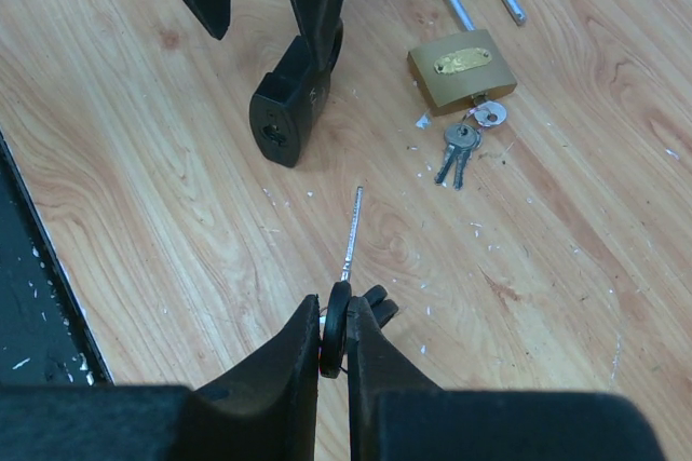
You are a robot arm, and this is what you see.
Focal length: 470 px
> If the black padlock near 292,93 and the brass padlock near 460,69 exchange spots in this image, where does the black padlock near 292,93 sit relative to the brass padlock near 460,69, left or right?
Right
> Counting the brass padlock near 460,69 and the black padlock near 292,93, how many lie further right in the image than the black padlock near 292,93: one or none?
One
